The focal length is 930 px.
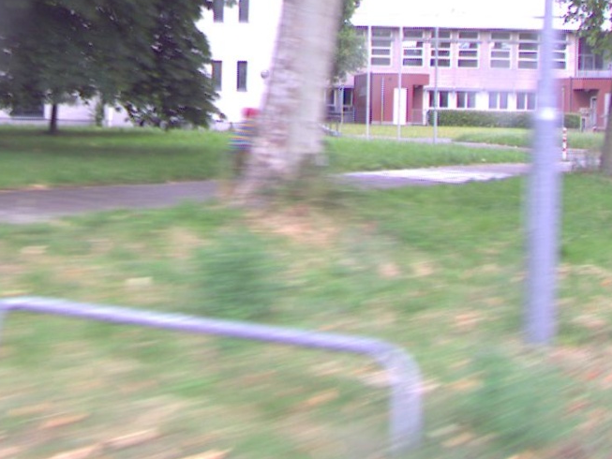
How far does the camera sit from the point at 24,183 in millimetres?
11281

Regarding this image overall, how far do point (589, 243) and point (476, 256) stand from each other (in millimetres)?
1955

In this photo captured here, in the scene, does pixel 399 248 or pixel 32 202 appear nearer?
pixel 399 248

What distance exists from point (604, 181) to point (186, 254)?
1055 centimetres

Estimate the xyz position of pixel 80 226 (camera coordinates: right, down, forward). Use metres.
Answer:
(-1.92, 0.00, 7.83)

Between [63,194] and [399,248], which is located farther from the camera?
[63,194]

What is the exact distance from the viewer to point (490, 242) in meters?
8.83

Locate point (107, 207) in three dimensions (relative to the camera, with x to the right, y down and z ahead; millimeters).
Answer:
(-1980, -192, 9257)

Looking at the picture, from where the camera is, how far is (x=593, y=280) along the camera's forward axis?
26.5 ft

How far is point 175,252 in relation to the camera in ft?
23.9

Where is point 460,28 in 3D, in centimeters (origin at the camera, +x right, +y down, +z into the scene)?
(1252, -1630, 8188)

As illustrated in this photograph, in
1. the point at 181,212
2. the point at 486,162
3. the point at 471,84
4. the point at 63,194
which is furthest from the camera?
the point at 471,84

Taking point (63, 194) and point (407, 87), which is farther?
point (407, 87)

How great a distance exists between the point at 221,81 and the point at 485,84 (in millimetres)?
67309

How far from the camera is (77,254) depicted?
22.9 feet

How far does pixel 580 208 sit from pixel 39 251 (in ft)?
24.6

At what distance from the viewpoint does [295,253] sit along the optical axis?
7585 mm

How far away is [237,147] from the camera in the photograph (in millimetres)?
9397

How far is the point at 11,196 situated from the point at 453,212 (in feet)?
15.8

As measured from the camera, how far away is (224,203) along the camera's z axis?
29.5ft

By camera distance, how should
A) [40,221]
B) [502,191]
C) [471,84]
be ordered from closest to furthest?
[40,221] < [502,191] < [471,84]

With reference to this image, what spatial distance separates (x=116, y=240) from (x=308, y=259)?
1517mm

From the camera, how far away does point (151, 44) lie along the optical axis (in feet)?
64.0
